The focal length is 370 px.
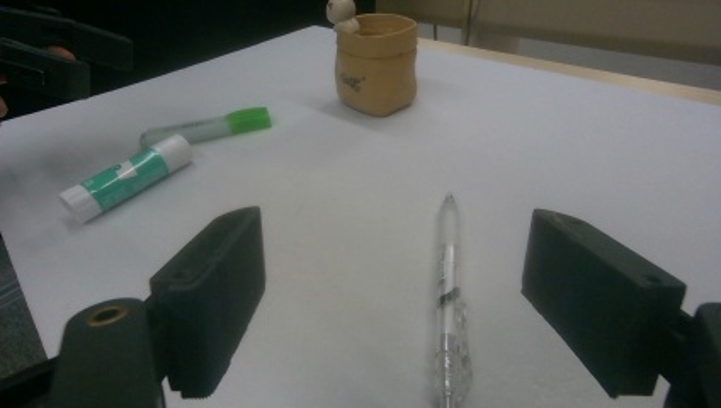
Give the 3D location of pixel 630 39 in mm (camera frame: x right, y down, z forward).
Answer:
(1075, -653, 1460)

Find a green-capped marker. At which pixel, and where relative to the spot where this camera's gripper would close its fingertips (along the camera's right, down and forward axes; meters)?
[204,126], offset (-0.156, -0.080, 0.238)

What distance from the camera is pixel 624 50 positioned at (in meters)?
1.487

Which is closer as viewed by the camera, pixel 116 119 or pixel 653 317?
pixel 653 317

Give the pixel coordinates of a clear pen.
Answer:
(446, 298)

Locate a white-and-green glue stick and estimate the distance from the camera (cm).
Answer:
(126, 177), 27.8 cm

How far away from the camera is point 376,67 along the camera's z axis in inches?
13.34

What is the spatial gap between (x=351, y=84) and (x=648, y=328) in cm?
33.5

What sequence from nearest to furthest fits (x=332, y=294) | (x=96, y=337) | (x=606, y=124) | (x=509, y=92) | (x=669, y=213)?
(x=96, y=337) → (x=332, y=294) → (x=669, y=213) → (x=606, y=124) → (x=509, y=92)

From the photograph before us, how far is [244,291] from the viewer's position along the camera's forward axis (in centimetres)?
8.4

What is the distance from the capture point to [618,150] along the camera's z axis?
0.979ft

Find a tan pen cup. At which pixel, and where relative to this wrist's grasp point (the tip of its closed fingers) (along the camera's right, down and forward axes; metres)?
[376, 65], offset (0.006, -0.133, 0.225)

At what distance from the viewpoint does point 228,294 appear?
7.6 centimetres

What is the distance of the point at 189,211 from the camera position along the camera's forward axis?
27.3 cm

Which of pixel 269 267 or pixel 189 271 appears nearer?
pixel 189 271

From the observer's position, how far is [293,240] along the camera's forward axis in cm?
24.2

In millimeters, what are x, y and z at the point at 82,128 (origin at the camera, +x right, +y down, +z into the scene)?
(-296, -81, 391)

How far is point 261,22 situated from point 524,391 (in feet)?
3.031

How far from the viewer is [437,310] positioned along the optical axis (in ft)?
0.640

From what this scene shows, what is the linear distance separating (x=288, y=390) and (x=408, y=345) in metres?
0.060

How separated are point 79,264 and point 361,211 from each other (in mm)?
187
